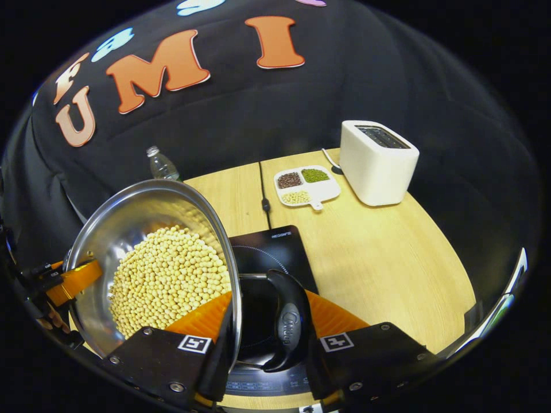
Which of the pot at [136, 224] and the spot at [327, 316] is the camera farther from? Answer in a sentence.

The pot at [136, 224] lies farther out.

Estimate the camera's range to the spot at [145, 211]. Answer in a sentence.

The spot at [145, 211] sits about 196 millimeters away.

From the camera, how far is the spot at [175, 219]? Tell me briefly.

Close to 199 millimeters.

